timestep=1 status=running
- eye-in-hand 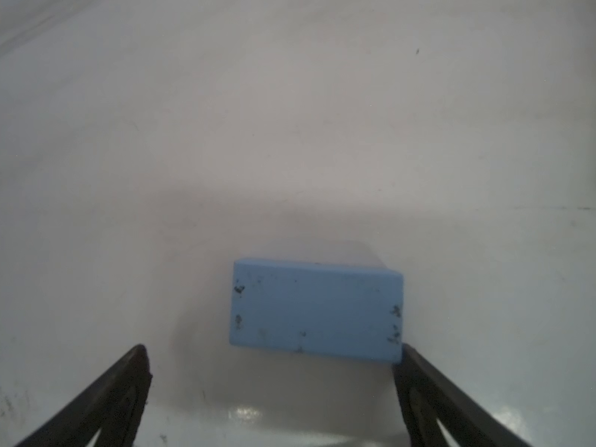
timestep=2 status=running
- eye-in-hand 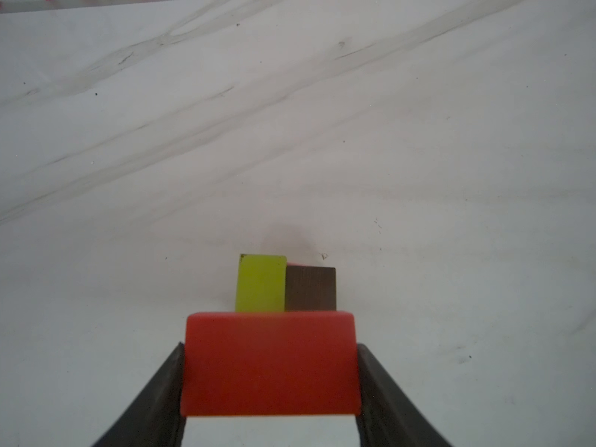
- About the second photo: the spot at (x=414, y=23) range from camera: 260 mm
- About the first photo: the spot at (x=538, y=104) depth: 106 mm
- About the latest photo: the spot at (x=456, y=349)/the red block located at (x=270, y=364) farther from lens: the spot at (x=456, y=349)
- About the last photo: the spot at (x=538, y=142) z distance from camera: 223 mm
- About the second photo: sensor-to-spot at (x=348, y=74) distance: 246 mm
